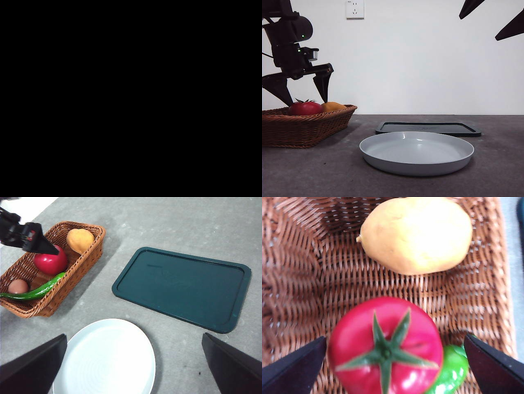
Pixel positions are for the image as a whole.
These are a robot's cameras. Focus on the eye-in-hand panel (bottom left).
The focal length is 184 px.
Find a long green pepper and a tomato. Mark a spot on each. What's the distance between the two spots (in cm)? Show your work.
Long green pepper: pixel (37, 291), depth ≈ 44.2 cm
Tomato: pixel (50, 262), depth ≈ 46.5 cm
Difference across the image ≈ 7.5 cm
Depth difference = 46.5 - 44.2 = 2.3 cm
Distance = √(difference across the image² + depth difference²) = √(7.5² + 2.3²) = 7.8 cm
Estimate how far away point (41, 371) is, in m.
0.095
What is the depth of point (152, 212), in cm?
58.1
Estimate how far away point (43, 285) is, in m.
0.451
